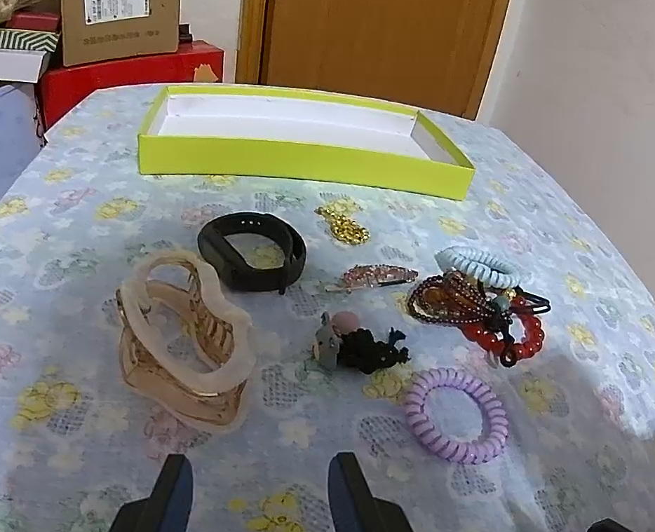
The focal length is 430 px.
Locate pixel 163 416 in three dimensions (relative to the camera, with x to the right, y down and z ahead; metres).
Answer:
(-0.066, 0.060, 0.159)

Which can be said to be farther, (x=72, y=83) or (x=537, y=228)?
(x=72, y=83)

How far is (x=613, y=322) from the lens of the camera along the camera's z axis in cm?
29.2

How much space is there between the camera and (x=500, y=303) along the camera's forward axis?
248 millimetres

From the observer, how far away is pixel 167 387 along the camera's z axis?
0.502 ft

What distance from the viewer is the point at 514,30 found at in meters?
1.328

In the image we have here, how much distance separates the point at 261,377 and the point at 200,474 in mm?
54

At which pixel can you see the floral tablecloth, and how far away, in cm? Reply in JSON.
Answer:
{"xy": [69, 433], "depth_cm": 14.1}

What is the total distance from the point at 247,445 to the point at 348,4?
1.197 m

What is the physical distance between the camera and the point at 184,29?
2.986ft

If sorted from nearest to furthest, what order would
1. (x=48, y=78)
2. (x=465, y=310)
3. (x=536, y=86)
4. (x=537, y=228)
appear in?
(x=465, y=310) → (x=537, y=228) → (x=48, y=78) → (x=536, y=86)

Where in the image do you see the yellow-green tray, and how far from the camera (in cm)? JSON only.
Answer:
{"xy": [300, 160], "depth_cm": 32.9}

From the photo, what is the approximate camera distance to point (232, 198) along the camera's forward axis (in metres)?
0.300

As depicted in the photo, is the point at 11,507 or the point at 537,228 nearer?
the point at 11,507

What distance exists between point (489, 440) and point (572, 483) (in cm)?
5.6

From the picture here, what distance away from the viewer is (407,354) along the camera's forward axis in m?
0.211

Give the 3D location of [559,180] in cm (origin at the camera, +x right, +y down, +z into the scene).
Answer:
(81.8, -33.3, 134.6)

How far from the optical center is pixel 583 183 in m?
1.263

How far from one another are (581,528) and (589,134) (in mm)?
1416
